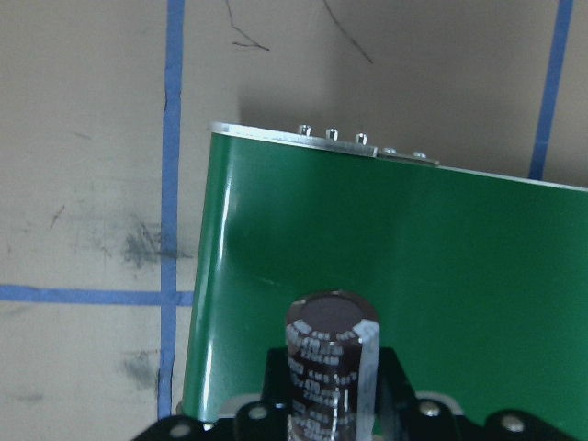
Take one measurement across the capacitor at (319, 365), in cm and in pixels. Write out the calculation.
Physical size ≈ 2.9 cm
Edge pixels: (288, 365), (377, 365)
Apparent size = 377 − 288 = 89 px
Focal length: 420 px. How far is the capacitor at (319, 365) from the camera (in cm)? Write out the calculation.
Depth = focal length × physical size / apparent size = 420 × 2.9 / 89 = 13.7 cm
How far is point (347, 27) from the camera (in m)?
0.262
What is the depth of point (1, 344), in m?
0.283
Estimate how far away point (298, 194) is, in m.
0.210
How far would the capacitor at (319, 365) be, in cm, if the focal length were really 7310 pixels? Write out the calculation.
Depth = focal length × physical size / apparent size = 7310 × 2.9 / 89 = 238.2 cm
